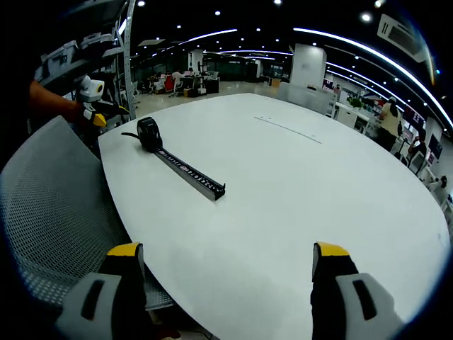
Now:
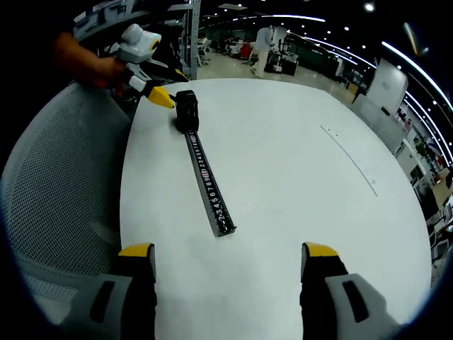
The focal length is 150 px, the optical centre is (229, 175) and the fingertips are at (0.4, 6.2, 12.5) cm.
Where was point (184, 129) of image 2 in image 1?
[151, 148]
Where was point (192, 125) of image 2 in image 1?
[157, 144]
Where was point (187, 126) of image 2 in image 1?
[153, 145]
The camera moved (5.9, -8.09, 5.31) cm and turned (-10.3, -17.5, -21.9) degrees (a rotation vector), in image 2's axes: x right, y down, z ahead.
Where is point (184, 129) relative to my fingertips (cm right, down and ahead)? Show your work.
Same point in image 1: (151, 148)
Lens distortion: too large to triangulate
Estimated depth ~ 31.0 cm
Right of the camera ~ -9.9 cm
Down from the camera ~ -10.2 cm
From the fingertips = (right, down, depth) - fingertips = (-9.9, -10.2, 31.0) - (0.4, 6.2, 12.5) = (-10.3, -16.4, 18.5) cm
Would closing now pinch that exact spot? no
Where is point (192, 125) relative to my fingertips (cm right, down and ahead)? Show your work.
Same point in image 1: (157, 144)
Lens distortion: too large to triangulate
Estimated depth ~ 30.7 cm
Right of the camera ~ -7.9 cm
Down from the camera ~ -10.9 cm
From the fingertips = (right, down, depth) - fingertips = (-7.9, -10.9, 30.7) - (0.4, 6.2, 12.5) = (-8.3, -17.1, 18.2) cm
Would closing now pinch that exact spot? no
